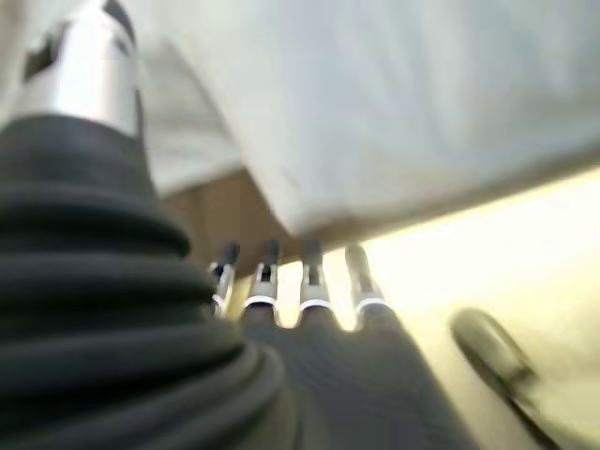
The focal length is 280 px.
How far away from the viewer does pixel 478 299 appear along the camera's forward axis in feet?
1.156

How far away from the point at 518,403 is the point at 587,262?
0.179 metres

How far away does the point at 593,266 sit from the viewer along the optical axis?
0.306 metres

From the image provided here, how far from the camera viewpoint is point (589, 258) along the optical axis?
308 millimetres

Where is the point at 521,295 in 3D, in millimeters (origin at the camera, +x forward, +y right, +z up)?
(339, 300, -83)

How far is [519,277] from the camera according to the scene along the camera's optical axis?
0.342m

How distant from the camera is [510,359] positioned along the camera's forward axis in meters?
0.322

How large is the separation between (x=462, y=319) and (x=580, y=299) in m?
0.126

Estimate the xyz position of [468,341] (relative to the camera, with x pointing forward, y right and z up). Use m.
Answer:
(0.343, 0.236, -0.140)

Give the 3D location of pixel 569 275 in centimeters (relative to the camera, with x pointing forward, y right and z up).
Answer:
(32.0, 34.2, -5.6)

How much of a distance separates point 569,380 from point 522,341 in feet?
0.187

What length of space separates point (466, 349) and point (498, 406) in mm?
66

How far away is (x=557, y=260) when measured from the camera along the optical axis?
1.070ft

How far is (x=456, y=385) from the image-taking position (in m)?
0.334

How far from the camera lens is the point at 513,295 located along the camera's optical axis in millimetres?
342

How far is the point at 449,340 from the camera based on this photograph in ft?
1.149
